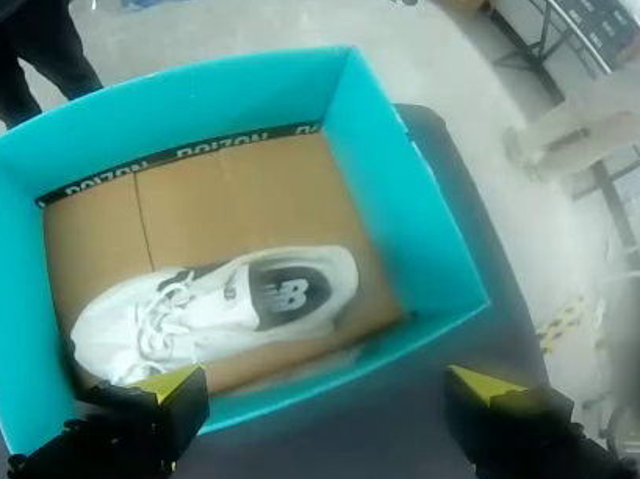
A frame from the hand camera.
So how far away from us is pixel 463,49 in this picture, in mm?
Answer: 1950
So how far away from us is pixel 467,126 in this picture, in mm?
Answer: 1670
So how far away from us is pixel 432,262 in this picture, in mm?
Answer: 304
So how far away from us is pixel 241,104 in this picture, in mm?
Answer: 331
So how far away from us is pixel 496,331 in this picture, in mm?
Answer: 414
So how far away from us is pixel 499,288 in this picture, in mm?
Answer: 437
